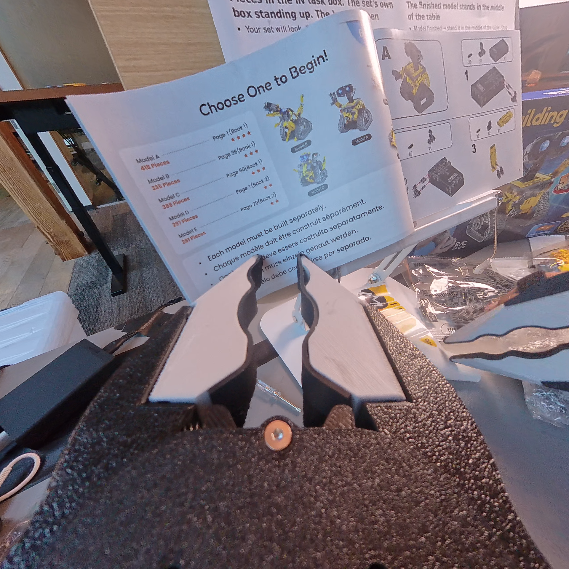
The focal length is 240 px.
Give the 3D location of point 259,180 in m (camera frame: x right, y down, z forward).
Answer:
(-0.015, -0.060, 0.138)

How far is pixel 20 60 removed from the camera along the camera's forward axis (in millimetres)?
2125

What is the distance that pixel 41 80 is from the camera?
7.319 feet

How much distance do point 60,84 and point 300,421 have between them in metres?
3.618

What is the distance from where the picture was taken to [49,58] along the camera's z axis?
2189 millimetres

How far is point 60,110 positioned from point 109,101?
1.418 metres

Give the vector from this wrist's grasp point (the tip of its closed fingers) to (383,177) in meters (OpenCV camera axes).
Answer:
(0.061, -0.051, -0.006)

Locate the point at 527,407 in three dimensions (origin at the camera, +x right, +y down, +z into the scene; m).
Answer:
(0.233, 0.118, 0.229)

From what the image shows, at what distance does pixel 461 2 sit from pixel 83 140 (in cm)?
444.3

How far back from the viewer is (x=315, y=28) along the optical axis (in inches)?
5.03

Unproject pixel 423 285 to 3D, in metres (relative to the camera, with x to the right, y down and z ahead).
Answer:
(0.206, 0.002, 0.354)

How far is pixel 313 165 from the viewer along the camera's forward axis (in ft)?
0.461

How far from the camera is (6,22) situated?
6.559 ft

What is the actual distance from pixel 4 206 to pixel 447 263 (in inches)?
212.23

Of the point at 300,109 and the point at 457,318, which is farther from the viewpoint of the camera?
the point at 457,318

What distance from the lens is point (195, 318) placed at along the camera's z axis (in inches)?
3.50

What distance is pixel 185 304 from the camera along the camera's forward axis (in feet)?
1.279

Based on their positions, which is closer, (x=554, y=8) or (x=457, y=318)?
(x=457, y=318)

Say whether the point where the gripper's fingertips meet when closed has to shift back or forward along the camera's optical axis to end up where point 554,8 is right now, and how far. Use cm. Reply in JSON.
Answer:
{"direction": "forward", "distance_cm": 19.2}

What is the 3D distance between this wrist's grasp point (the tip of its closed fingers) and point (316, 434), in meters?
0.111

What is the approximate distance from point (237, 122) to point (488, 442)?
0.319 metres

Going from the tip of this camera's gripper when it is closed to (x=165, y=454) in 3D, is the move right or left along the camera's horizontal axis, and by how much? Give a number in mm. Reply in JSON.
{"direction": "left", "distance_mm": 24}

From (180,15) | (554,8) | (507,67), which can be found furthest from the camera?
(554,8)

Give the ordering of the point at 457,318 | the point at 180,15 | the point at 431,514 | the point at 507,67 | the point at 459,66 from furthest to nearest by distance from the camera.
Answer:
the point at 457,318 > the point at 507,67 > the point at 459,66 > the point at 180,15 > the point at 431,514

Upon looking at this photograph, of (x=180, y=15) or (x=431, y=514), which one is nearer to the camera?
(x=431, y=514)

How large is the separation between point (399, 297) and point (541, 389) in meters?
0.171

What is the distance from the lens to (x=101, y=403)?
62 millimetres
